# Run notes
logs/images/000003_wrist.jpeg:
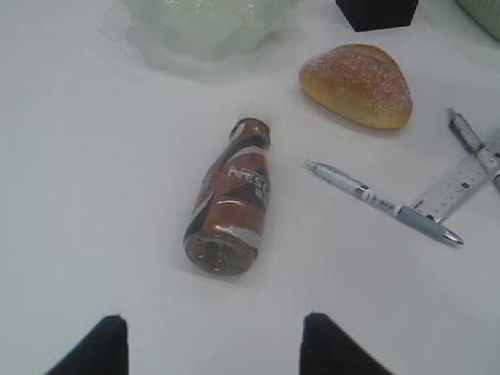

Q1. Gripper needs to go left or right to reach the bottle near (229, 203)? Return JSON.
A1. {"result": "right"}

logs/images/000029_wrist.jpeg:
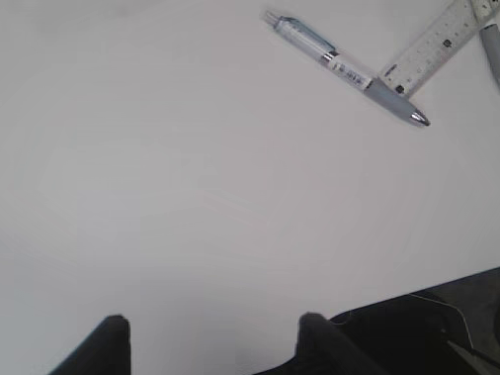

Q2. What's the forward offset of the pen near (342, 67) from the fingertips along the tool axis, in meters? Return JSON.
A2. {"result_m": 0.282}

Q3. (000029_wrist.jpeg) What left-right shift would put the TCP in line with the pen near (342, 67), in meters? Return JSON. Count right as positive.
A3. {"right_m": 0.099}

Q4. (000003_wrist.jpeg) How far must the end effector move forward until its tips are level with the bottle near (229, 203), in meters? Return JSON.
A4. {"result_m": 0.244}

